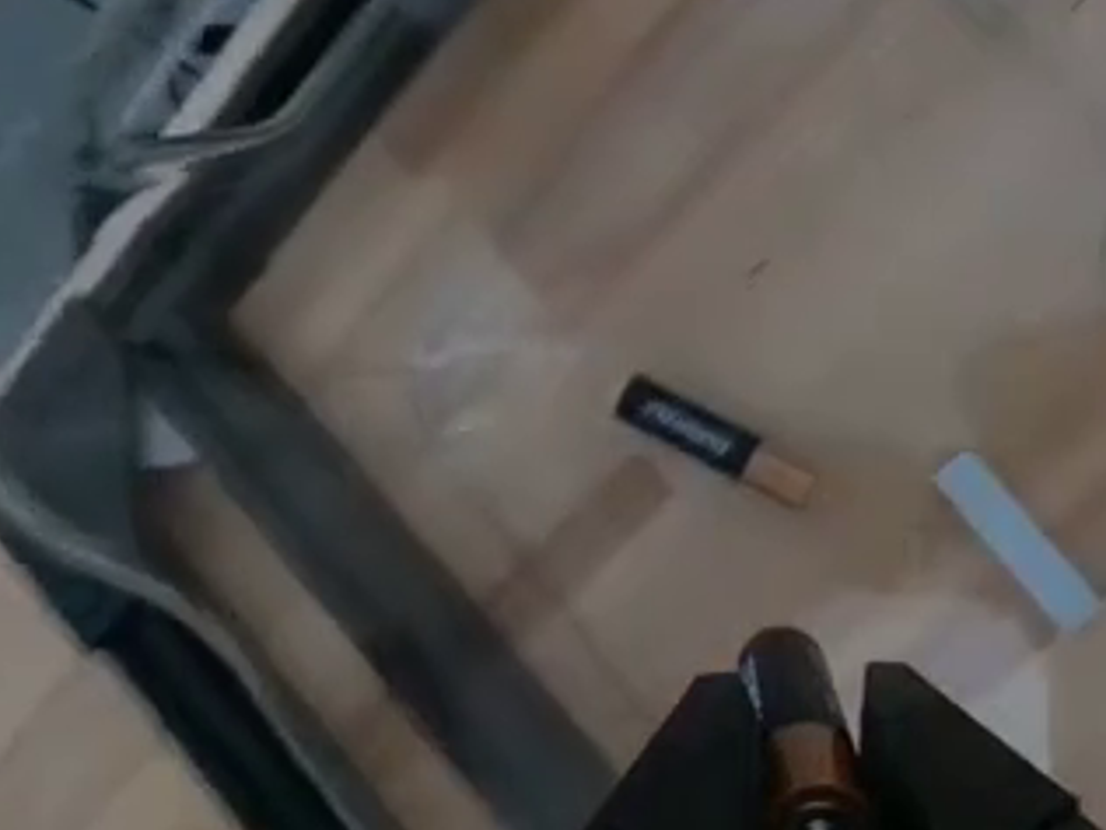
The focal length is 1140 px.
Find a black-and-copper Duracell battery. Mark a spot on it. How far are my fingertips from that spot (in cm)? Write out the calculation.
Where the fingertips would meet: pixel (764, 730), depth ≈ 11.0 cm
Black-and-copper Duracell battery: pixel (656, 411), depth ≈ 22.3 cm
Forward = object depth - fingertip depth = 22.3 - 11.0 = 11.3 cm
Right of the fingertips ≈ -1.1 cm
Down from the fingertips ≈ -4.3 cm
Distance = √(forward² + right² + down²) = √(11.3² + (-1.1)² + (-4.3)²) = 12.1 cm
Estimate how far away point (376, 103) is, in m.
0.242
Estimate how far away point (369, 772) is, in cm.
26.3
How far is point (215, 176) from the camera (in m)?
0.239
